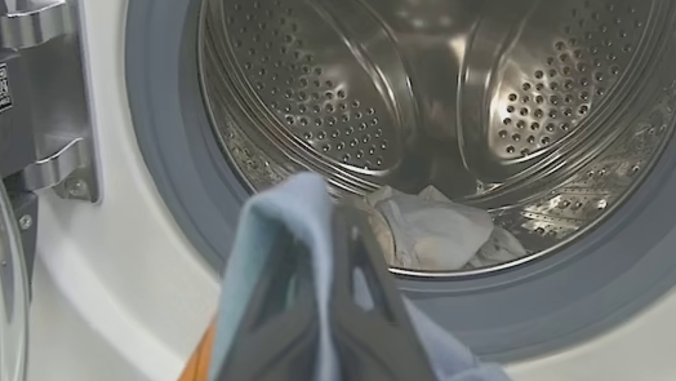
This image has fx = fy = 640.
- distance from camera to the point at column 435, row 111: 65.3 cm
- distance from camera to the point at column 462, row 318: 40.4 cm
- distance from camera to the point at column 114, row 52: 31.4 cm
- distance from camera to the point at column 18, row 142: 29.8 cm
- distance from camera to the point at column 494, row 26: 58.5 cm
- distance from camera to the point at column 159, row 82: 32.1 cm
